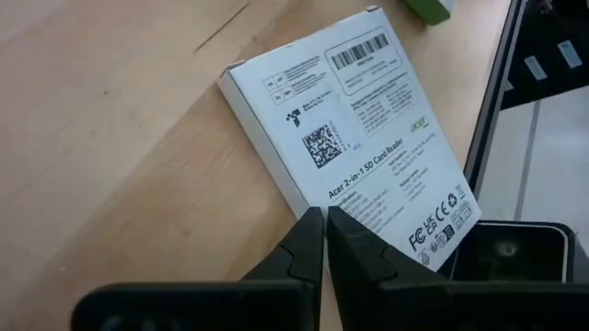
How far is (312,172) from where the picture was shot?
0.362ft

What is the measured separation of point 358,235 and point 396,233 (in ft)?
0.171

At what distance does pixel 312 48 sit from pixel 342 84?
0.019 metres

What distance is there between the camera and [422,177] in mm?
138

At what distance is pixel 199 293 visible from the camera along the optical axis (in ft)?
0.112

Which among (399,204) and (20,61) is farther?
(399,204)

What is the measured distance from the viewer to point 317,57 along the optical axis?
0.394 ft

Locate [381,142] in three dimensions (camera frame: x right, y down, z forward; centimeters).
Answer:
(3.7, -1.1, 12.9)

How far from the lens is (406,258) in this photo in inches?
2.64

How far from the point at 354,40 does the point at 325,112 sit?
4.0 centimetres

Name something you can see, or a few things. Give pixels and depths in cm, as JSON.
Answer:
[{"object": "box", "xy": [354, 156], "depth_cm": 12.1}]

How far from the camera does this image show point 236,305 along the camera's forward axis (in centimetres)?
3.5

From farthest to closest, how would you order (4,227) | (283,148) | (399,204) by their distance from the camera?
(399,204), (283,148), (4,227)

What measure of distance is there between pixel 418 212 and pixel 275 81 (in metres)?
0.085

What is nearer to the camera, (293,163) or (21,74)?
(21,74)

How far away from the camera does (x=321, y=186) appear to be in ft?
0.366

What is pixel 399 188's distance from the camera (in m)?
0.130

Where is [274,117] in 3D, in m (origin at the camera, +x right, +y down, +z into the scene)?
(-0.008, -0.018, 0.106)
